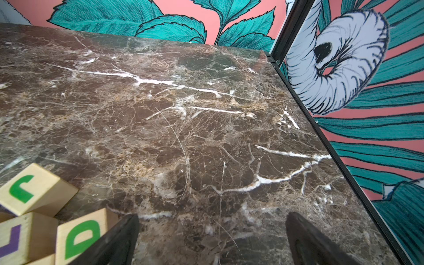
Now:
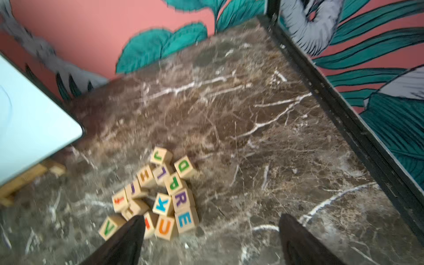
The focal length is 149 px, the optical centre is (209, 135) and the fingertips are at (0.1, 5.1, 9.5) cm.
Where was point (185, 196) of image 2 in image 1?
out of view
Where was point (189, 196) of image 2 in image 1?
out of view
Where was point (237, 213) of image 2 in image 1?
out of view
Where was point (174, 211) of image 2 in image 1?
out of view
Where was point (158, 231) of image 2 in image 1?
out of view
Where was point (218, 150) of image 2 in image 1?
[184, 209]
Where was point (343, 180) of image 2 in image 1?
out of view
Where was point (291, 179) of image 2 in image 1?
out of view
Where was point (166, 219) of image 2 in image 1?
out of view
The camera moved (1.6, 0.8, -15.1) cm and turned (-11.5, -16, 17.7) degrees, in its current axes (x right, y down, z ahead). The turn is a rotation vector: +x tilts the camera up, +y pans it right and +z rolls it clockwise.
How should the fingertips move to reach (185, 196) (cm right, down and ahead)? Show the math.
Match in image 1: out of view, so can't triangulate
Depth ≈ 26.1 cm
Right of the camera ≈ -4.2 cm
Down from the camera ≈ 9.9 cm
Offset = (right, down, depth) - fingertips = (-4.2, 9.9, 26.1) - (0.1, 5.1, 9.5) = (-4.3, 4.8, 16.6) cm
Would the fingertips close on that exact spot? no
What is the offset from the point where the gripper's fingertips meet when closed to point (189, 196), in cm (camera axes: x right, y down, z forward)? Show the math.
Match in image 1: out of view, so can't triangulate
Depth ≈ 26.6 cm
Right of the camera ≈ -3.7 cm
Down from the camera ≈ 10.1 cm
Offset = (right, down, depth) - fingertips = (-3.7, 10.1, 26.6) - (0.1, 5.1, 9.5) = (-3.8, 5.0, 17.1) cm
Would the fingertips close on that exact spot? no
